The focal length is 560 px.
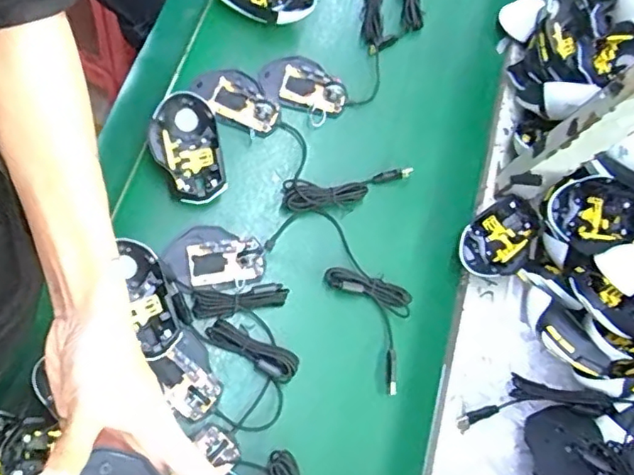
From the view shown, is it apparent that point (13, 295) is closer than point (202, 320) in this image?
Yes

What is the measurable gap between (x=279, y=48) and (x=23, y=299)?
0.474 m

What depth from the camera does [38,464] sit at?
48.6cm

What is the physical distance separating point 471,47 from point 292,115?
0.290 metres

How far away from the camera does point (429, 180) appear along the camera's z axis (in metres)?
0.684

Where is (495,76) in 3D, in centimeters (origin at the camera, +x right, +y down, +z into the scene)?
(24.2, -22.0, 77.8)

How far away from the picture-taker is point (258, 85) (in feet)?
2.229

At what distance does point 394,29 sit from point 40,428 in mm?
615

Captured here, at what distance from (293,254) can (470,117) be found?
304 millimetres

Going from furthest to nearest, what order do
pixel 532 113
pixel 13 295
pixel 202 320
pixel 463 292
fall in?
1. pixel 532 113
2. pixel 463 292
3. pixel 202 320
4. pixel 13 295

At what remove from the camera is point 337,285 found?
622 millimetres

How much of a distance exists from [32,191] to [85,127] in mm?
55

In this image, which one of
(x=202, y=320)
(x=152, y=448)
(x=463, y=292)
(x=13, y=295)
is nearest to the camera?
(x=152, y=448)

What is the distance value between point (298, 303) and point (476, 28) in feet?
1.542

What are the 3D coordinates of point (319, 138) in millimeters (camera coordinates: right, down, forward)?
(2, -120, 679)

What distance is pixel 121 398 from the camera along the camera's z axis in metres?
0.328

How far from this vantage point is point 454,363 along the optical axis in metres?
0.635

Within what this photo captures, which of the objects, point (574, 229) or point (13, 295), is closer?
point (13, 295)

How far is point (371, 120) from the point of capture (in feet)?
2.317

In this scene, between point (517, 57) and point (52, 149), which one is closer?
point (52, 149)

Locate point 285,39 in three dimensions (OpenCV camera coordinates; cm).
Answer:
(-4.1, -26.1, 73.8)

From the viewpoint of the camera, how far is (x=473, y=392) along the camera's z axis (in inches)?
24.60

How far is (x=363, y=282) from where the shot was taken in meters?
0.629
